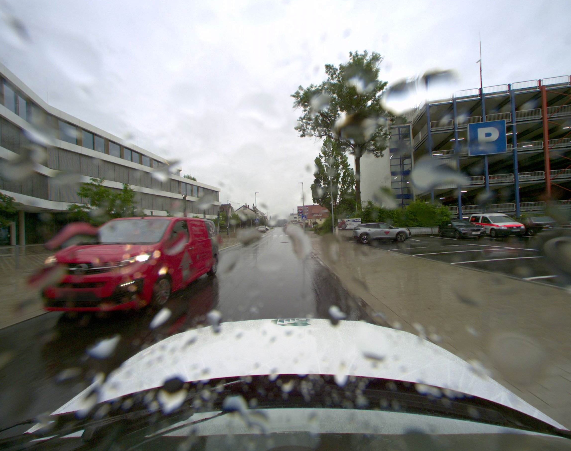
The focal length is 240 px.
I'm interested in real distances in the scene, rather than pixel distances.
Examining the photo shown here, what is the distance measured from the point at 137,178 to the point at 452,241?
164ft

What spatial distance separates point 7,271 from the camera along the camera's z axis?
8895mm

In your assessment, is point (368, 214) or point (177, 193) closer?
point (368, 214)

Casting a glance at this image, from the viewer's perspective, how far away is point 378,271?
7.69m

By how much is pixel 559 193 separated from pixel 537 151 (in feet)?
52.1

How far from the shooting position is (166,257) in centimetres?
487

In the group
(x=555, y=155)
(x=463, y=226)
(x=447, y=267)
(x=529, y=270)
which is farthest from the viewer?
(x=555, y=155)

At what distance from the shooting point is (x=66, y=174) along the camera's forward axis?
33.9m

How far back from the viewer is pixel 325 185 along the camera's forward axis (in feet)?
131

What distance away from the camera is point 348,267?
8.73m

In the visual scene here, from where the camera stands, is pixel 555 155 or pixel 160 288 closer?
pixel 160 288

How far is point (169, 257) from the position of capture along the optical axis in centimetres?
494

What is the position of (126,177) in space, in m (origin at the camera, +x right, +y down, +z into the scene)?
(-28.33, -8.42, 43.30)

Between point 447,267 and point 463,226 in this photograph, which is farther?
point 463,226

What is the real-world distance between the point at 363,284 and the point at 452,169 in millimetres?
25930

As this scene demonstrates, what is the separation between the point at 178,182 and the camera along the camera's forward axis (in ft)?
188

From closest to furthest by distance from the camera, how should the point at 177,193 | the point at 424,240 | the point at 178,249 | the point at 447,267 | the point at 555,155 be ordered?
the point at 178,249, the point at 447,267, the point at 424,240, the point at 555,155, the point at 177,193

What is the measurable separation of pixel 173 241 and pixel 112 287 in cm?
137

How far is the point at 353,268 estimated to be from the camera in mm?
8389

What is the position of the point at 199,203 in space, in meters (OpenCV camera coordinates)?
(-23.03, -5.66, 64.49)

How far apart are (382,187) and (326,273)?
2921 cm

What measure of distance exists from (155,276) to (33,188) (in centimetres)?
3728

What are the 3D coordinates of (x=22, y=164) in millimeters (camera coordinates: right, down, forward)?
(-28951, -6635, 26798)
